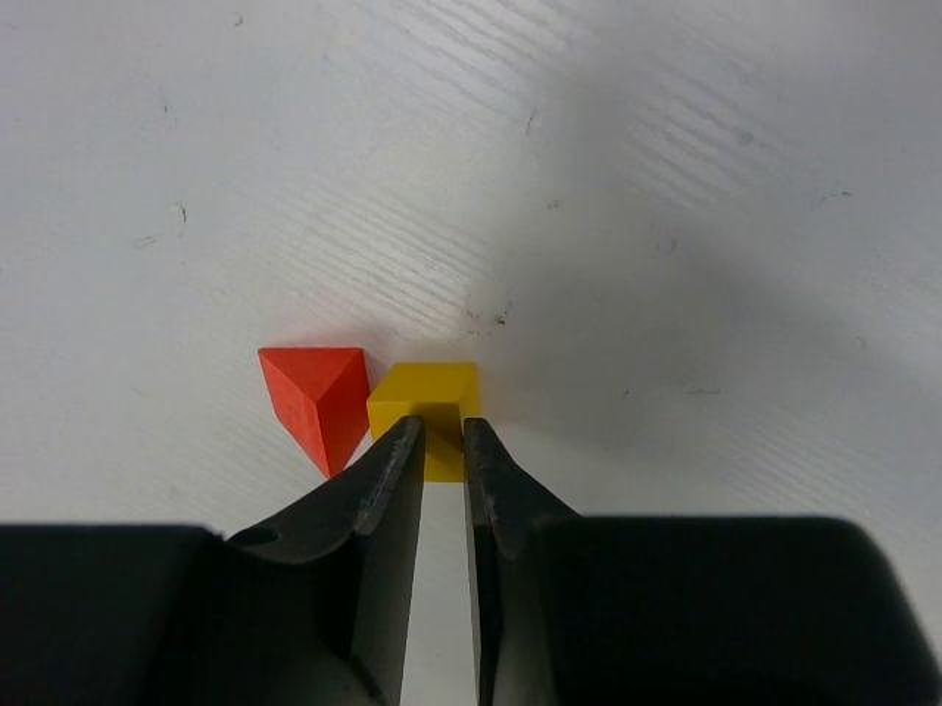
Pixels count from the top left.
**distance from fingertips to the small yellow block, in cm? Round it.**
1 centimeter

